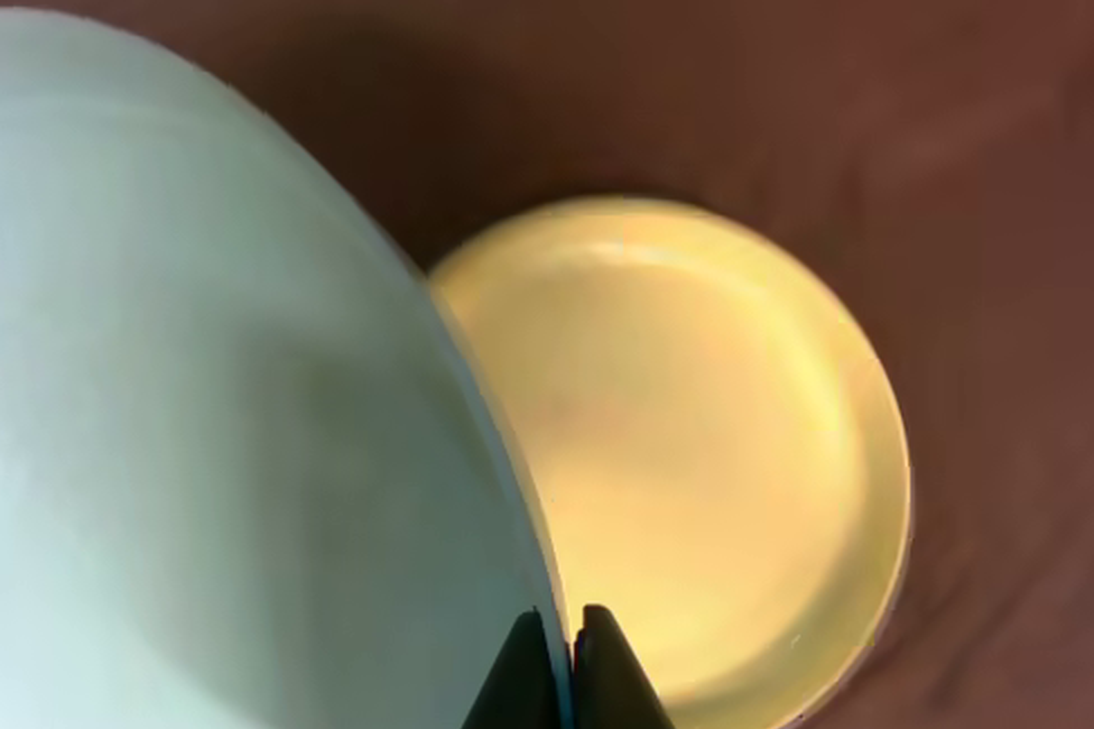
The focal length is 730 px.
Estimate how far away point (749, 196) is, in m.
0.29
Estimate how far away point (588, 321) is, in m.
0.28
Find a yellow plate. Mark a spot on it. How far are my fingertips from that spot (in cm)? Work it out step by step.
Where the fingertips would meet: pixel (543, 668), depth ≈ 9.5 cm
Yellow plate: pixel (673, 357), depth ≈ 27.5 cm
Forward = object depth − fingertip depth = 27.5 − 9.5 = 18.0 cm
Right of the fingertips ≈ 4.9 cm
Down from the fingertips ≈ -5.1 cm
Distance = √(forward² + right² + down²) = √(18.0² + 4.9² + (-5.1)²) = 19.3 cm
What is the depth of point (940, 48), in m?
0.31
